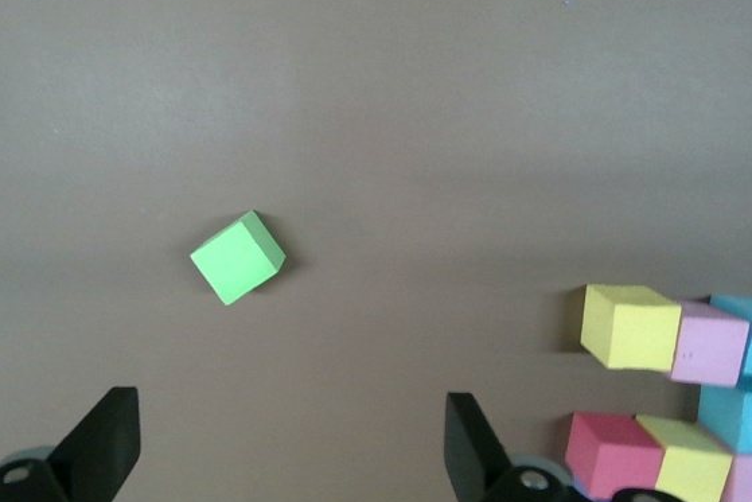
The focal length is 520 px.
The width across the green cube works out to 3.1 inches.
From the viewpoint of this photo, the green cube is 19.1 inches away.
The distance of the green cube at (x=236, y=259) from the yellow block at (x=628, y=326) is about 14.4 inches.
